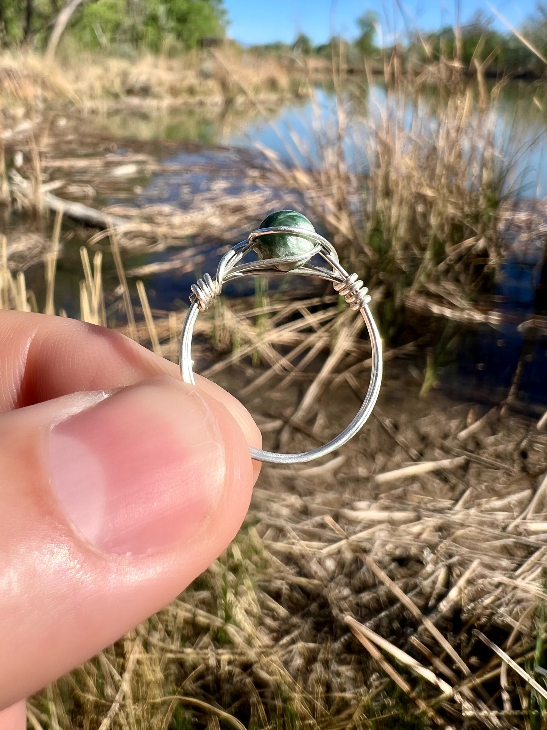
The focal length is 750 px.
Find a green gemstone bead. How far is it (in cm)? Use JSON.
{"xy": [284, 239], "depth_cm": 6.8}
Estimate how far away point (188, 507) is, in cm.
6.1
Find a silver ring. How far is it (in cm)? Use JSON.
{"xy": [299, 269], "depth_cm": 7.4}
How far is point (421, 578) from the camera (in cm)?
8.7
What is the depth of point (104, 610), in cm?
5.7
